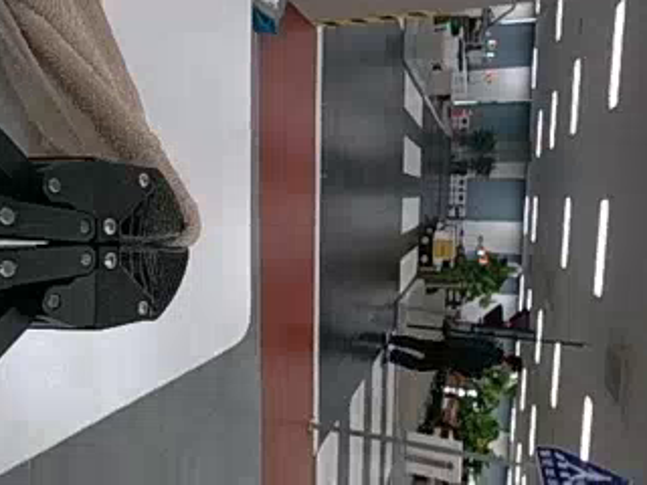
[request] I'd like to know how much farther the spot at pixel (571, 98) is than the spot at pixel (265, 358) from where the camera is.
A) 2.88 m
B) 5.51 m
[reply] B) 5.51 m
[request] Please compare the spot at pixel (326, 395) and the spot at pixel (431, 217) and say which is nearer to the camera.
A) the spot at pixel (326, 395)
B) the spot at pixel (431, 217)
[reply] A) the spot at pixel (326, 395)
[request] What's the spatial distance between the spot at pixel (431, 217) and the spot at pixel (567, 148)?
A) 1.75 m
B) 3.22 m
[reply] B) 3.22 m
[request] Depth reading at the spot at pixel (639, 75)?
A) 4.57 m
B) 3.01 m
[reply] A) 4.57 m
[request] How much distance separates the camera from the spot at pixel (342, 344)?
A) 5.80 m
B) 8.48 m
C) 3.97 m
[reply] C) 3.97 m
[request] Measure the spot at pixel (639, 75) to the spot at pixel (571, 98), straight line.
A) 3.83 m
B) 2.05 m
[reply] A) 3.83 m
